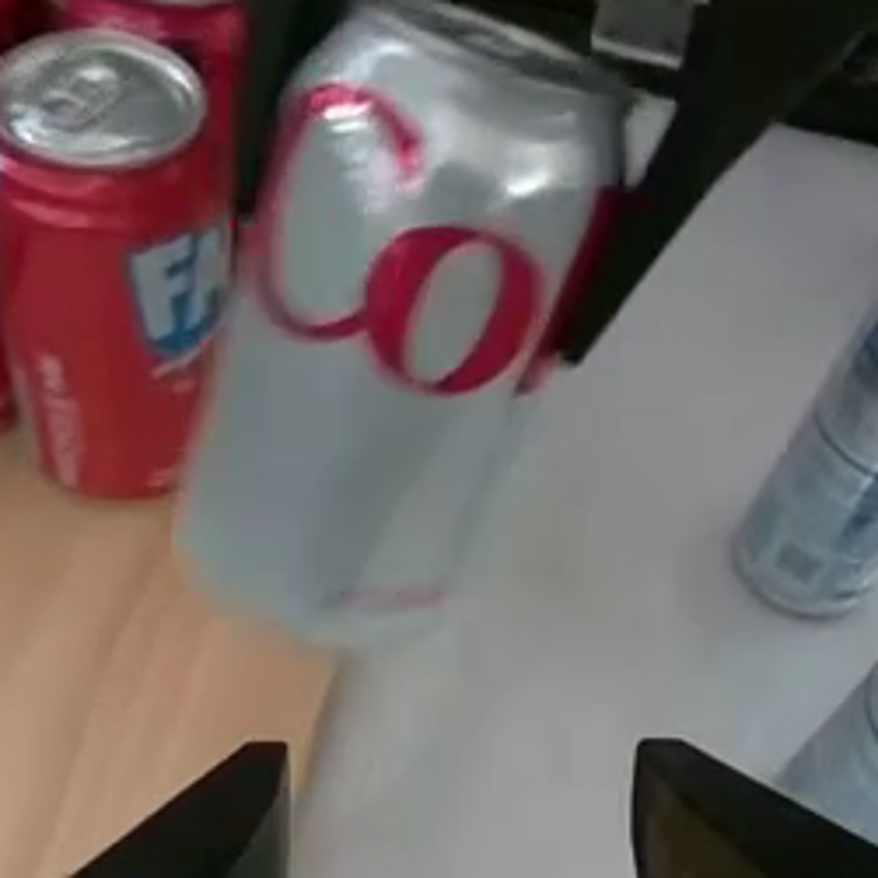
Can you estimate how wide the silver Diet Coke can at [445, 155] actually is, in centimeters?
The true width of the silver Diet Coke can at [445, 155] is 5.7 cm.
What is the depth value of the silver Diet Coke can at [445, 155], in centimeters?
The estimated depth of the silver Diet Coke can at [445, 155] from the camera is 17.8 cm.
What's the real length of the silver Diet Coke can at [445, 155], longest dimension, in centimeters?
The length of the silver Diet Coke can at [445, 155] is about 11.9 cm.
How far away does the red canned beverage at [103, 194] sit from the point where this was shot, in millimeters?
The red canned beverage at [103, 194] has a depth from the camera of 262 mm.
